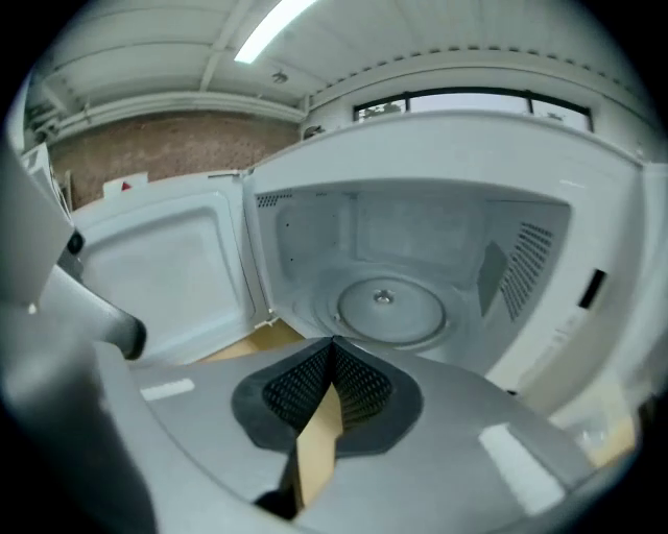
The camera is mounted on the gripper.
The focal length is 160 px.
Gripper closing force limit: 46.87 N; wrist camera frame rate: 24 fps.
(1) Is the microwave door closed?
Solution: No, it's open
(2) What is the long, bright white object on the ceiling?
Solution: A ceiling light
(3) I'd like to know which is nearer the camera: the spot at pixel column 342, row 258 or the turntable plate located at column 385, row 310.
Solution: Closer: the turntable plate located at column 385, row 310
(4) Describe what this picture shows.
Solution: A wide-angle view from a gripper facing an open, empty white microwave, with a brick-coloured wall, a ceiling light and a window behind it.
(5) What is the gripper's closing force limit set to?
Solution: 46.87 N
